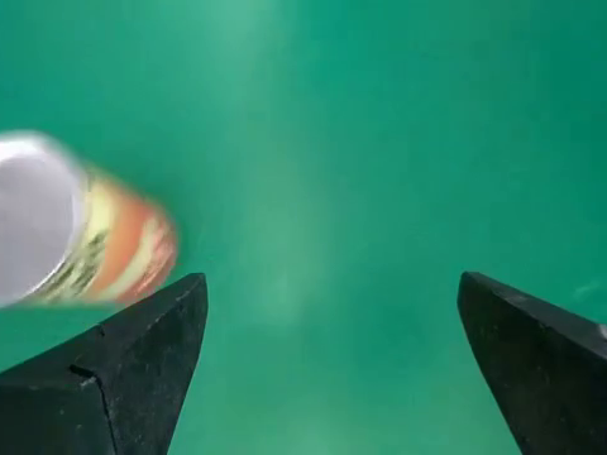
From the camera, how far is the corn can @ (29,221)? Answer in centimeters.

16.1 centimeters

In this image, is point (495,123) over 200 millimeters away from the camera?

Yep

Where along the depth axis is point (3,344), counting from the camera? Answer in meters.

0.260 meters

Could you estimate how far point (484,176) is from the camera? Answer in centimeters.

25.0 centimeters

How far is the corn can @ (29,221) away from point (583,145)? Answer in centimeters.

29.7 centimeters

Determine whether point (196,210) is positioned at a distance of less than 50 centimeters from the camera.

Yep

